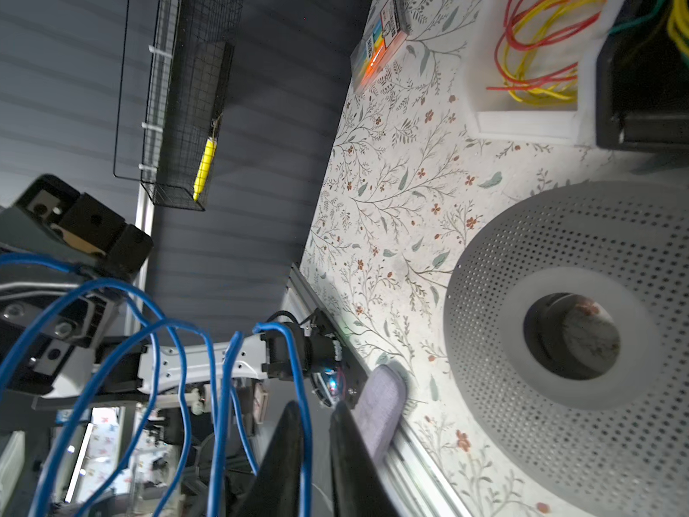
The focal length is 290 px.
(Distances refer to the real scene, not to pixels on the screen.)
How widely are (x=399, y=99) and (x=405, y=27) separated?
11.7cm

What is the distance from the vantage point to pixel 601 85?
0.214 meters

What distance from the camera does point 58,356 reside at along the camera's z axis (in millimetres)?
151

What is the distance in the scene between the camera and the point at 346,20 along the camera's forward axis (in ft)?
2.083

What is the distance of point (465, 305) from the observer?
28.2 centimetres

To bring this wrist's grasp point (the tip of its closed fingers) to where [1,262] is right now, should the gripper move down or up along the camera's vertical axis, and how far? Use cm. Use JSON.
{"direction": "up", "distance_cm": 4.7}

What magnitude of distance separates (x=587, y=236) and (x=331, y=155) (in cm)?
55.2

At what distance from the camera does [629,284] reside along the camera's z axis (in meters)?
0.193

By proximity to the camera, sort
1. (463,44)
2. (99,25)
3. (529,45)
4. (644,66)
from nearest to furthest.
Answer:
1. (644,66)
2. (529,45)
3. (463,44)
4. (99,25)

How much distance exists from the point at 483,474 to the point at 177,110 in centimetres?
71.5

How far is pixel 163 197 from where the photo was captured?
1.904 feet

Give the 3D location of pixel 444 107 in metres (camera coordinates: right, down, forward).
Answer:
(0.137, -0.198, 0.415)

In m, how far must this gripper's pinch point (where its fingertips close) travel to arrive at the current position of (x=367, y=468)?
0.030

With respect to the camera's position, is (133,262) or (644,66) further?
(644,66)

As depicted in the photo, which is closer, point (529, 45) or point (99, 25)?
point (529, 45)

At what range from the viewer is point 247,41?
0.563 meters

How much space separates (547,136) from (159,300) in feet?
2.558

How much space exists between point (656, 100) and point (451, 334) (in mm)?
221

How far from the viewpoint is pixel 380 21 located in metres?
0.543

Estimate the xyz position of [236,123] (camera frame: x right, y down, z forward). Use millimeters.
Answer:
(-238, -276, 610)

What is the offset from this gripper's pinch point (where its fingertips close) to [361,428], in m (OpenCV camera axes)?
(0.032, 0.181, 0.335)

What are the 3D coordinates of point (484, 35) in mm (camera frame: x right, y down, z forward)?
(134, -202, 290)

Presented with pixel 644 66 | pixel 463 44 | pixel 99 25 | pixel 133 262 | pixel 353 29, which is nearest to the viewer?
pixel 133 262

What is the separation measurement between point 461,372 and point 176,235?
2.075 ft

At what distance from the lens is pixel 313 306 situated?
677mm

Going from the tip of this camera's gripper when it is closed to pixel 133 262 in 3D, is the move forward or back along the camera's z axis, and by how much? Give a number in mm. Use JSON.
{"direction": "forward", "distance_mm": 79}

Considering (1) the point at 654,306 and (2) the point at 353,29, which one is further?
(2) the point at 353,29
